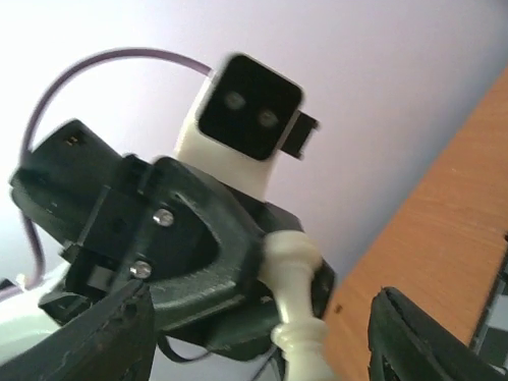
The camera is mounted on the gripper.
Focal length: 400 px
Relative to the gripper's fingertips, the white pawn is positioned one centimetre to the right, zero centimetres up and one centimetre forward.
